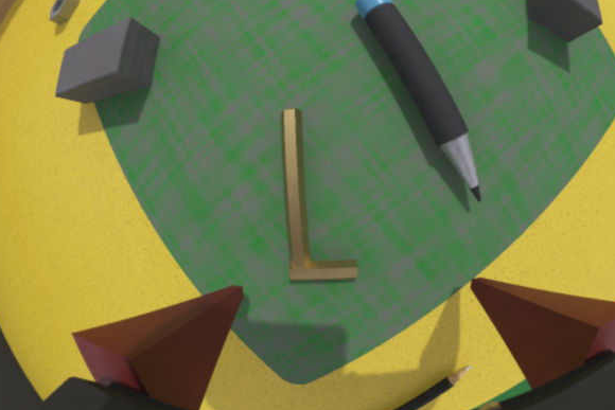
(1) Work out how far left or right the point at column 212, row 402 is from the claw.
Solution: left 10.2 centimetres
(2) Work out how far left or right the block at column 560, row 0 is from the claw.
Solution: right 11.2 centimetres
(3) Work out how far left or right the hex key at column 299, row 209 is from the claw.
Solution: left 2.7 centimetres
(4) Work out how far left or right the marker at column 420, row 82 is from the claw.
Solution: right 2.5 centimetres
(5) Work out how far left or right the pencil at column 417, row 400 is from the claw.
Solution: right 3.9 centimetres
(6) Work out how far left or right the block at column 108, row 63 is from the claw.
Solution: left 12.9 centimetres
